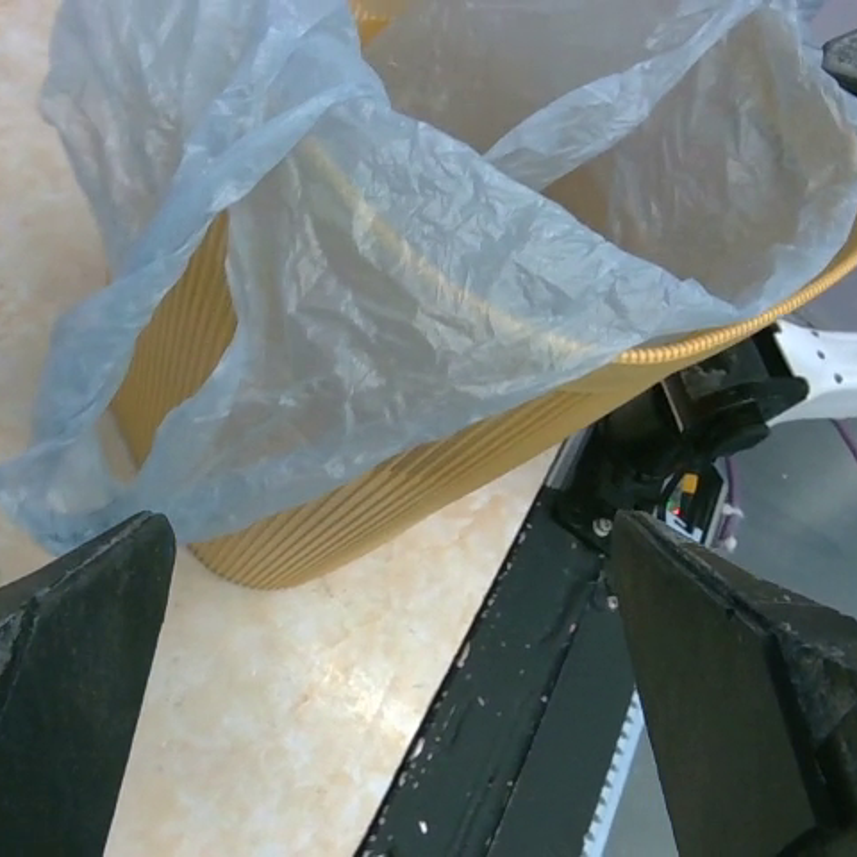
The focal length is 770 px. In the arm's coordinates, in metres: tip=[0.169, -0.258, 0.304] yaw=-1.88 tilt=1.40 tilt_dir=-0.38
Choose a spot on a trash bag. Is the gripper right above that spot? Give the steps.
Trash bag: at (436, 295)
Where the gripper would land: (171, 737)
Error right in the image ≈ 0.006 m
Error up in the image ≈ 0.050 m
Image right, in the arm's axes = (cos(yaw), sin(yaw)) = (cos(-1.88), sin(-1.88)) = (-0.304, -0.953)
Image up, in the arm's axes = (-sin(yaw), cos(yaw)) = (0.953, -0.304)
Move = error right · image right + error up · image up = 0.006 · (-0.304, -0.953) + 0.050 · (0.953, -0.304) = (0.046, -0.021) m
Goal = tip + move = (0.169, -0.258) + (0.046, -0.021) = (0.215, -0.279) m
Distance to move = √(0.046² + (-0.021)²) = 0.051 m
Lined up (within 0.02 m)? 0.051 ≥ 0.02, so no
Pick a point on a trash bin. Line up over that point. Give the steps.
Trash bin: at (290, 549)
Where the gripper would land: (171, 737)
Error right in the image ≈ 0.032 m
Error up in the image ≈ 0.072 m
Image right, in the arm's axes = (cos(yaw), sin(yaw)) = (cos(-1.88), sin(-1.88)) = (-0.304, -0.953)
Image up, in the arm's axes = (-sin(yaw), cos(yaw)) = (0.953, -0.304)
Move = error right · image right + error up · image up = 0.032 · (-0.304, -0.953) + 0.072 · (0.953, -0.304) = (0.059, -0.052) m
Goal = tip + move = (0.169, -0.258) + (0.059, -0.052) = (0.228, -0.310) m
Distance to move = √(0.059² + (-0.052)²) = 0.079 m
Lined up to begin with (within 0.02 m)? 0.079 ≥ 0.02, so no
